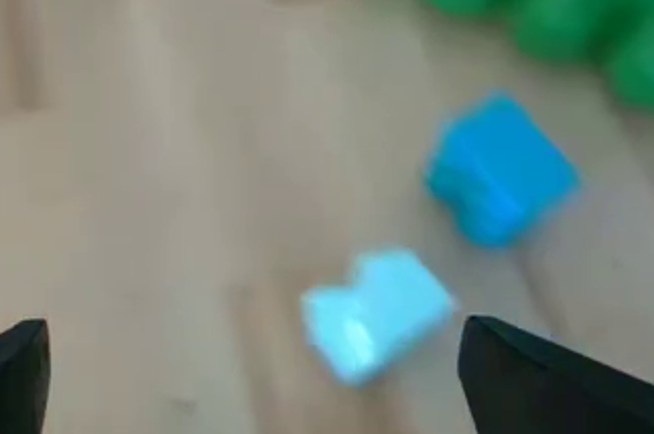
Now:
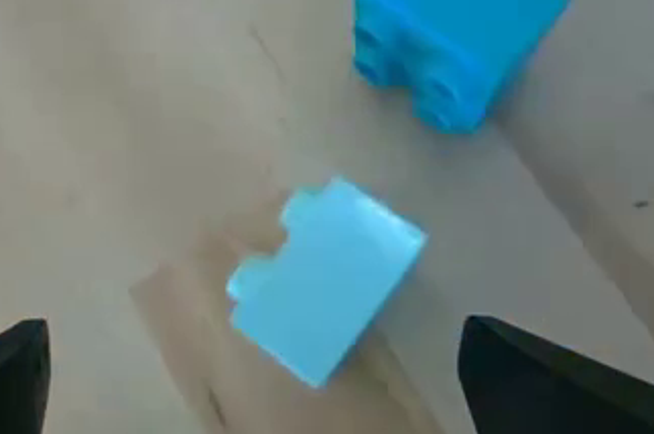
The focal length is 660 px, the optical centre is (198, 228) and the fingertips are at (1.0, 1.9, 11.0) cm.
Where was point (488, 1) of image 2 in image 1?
[528, 167]
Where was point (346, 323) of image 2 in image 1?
[387, 342]
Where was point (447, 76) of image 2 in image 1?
[486, 203]
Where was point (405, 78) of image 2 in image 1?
[459, 200]
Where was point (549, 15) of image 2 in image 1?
[564, 186]
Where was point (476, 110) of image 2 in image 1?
[502, 234]
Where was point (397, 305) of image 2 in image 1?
[416, 353]
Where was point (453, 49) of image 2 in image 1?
[495, 186]
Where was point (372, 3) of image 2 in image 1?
[452, 148]
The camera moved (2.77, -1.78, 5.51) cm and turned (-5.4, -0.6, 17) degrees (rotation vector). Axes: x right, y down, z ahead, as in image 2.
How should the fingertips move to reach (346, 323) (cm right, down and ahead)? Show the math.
In image 1: (387, 342)
Lens distortion: small
Without the rotation = (387, 342) rotated by (5.4, 0.6, -17) degrees = (409, 219)
Disparity in y = 219 − 323 = -104 px
Pixels from centre = 219 − 228 = -9 px
Depth = (focal length × move down − pixels from centre × move ahead) ÷ disparity = (660 × (-1.78) − (-9) × 5.51) ÷ (-104) = (-1174.8 − (-49.59)) ÷ (-104) = -1125.21 ÷ (-104) = 10.8 cm
Right of the camera = (x − centre x) × depth ÷ focal length = (346 − 198) × 10.8 ÷ 660 = 2.4 cm
Down from the camera = (y − centre y) × depth ÷ focal length = (323 − 228) × 10.8 ÷ 660 = 1.6 cm
Offset = (right, down, depth) − fingertips = (2.4, 1.6, 10.8) − (1.0, 1.9, 11.0) = (1.4, -0.3, -0.2) cm
Between the fingers? yes
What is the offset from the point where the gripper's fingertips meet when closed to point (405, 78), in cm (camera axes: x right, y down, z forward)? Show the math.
In image 1: (459, 200)
Lens distortion: small
Without the rotation = (459, 200) rotated by (5.4, 0.6, -17) degrees = (441, 60)
Disparity in x = 441 − 405 = 36 px
Pixels from centre = 441 − 198 = 243 px
Depth = (focal length × move right − pixels from centre × move ahead) ÷ disparity = (660 × 2.77 − 243 × 5.51) ÷ 36 = (1828.2 − 1338.93) ÷ 36 = 489.27 ÷ 36 = 13.6 cm
Right of the camera = (x − centre x) × depth ÷ focal length = (405 − 198) × 13.6 ÷ 660 = 4.3 cm
Down from the camera = (y − centre y) × depth ÷ focal length = (78 − 228) × 13.6 ÷ 660 = -3.1 cm
Offset = (right, down, depth) − fingertips = (4.3, -3.1, 13.6) − (1.0, 1.9, 11.0) = (3.3, -5.0, 2.6) cm
Between the fingers? no
